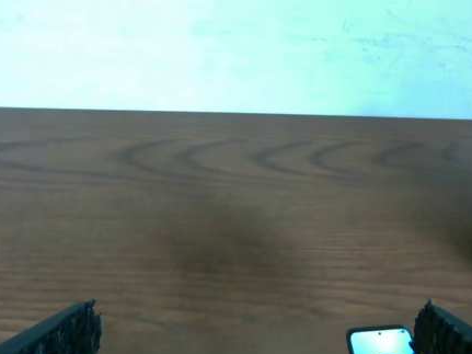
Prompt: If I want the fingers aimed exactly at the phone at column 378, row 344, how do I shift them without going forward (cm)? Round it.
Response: 13 centimetres to the right, 25 centimetres down

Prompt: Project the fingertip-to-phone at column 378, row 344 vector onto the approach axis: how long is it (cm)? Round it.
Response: 21 centimetres

